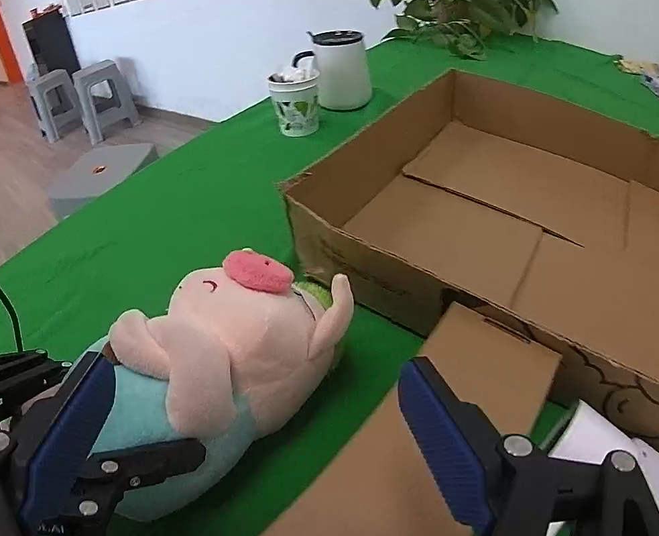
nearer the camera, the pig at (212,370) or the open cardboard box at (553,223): The pig.
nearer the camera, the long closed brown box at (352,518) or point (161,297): The long closed brown box at (352,518).
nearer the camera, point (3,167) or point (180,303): Point (180,303).
